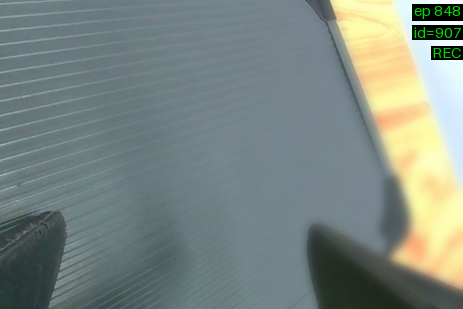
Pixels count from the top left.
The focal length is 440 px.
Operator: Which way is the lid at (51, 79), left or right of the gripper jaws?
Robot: left
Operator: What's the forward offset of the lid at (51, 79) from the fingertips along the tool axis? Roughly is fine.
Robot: roughly 2 inches
